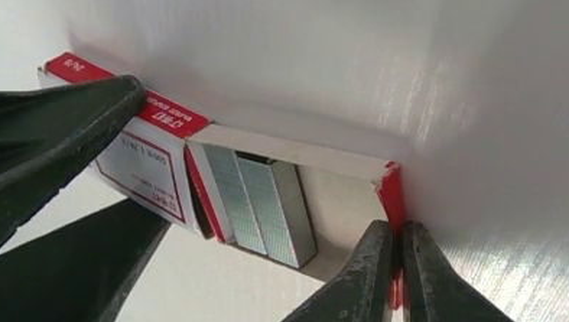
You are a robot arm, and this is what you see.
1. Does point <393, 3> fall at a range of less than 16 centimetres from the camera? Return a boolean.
true
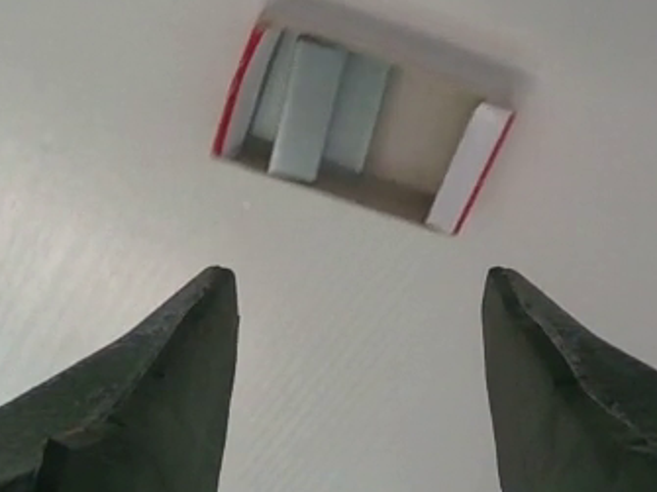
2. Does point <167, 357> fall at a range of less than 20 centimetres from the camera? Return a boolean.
true
